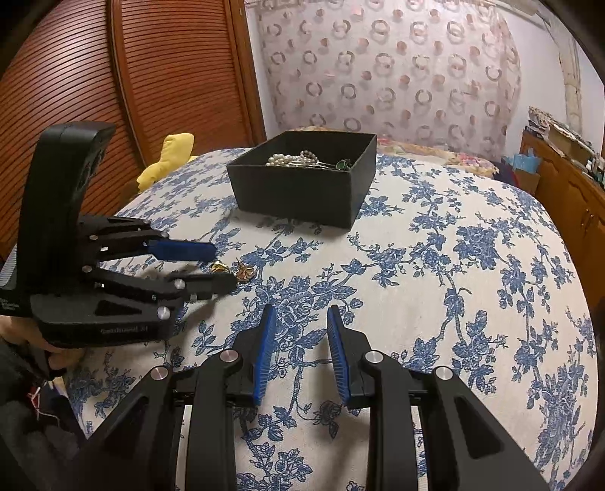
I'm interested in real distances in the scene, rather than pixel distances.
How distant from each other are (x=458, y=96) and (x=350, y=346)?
2143 mm

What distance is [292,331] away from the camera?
142 millimetres

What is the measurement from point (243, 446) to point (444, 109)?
7.193 feet

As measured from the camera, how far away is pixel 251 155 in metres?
0.245

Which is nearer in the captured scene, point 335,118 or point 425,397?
point 425,397

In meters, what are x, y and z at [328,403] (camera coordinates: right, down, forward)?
(0.014, 0.080, 0.106)

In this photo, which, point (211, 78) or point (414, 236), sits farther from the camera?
point (211, 78)

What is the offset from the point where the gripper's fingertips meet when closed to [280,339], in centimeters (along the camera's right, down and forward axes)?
(-1.4, 1.6, 0.9)

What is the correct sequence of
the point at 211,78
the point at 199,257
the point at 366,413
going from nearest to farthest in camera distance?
the point at 366,413
the point at 199,257
the point at 211,78

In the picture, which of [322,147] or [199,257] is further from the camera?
[322,147]

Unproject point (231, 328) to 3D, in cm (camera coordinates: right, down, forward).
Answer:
(-4.7, 5.0, 14.8)

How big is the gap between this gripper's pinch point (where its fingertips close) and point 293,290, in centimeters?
3.9

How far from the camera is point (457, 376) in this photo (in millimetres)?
62

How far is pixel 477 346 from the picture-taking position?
0.110 metres

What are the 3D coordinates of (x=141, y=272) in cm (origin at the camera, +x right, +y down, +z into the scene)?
(-16.6, 1.9, 20.0)

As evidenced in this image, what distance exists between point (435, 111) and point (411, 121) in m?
0.234

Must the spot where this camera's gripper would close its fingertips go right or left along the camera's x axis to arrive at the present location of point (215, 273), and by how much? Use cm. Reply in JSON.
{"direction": "left", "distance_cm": 6.1}

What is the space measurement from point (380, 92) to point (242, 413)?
7.070 feet

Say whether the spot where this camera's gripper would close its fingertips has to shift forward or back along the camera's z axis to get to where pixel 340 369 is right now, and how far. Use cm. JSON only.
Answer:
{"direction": "back", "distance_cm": 5.0}

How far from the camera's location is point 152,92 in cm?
62.2

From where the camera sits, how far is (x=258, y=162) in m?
0.259

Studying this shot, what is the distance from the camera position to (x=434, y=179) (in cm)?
26.8

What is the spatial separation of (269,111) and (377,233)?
7.683ft

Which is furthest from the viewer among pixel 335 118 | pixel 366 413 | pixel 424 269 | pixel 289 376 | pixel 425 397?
pixel 335 118

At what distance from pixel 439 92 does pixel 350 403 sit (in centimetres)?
214.5

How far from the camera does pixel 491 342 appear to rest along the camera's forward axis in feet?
0.354

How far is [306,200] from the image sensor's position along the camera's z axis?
204mm
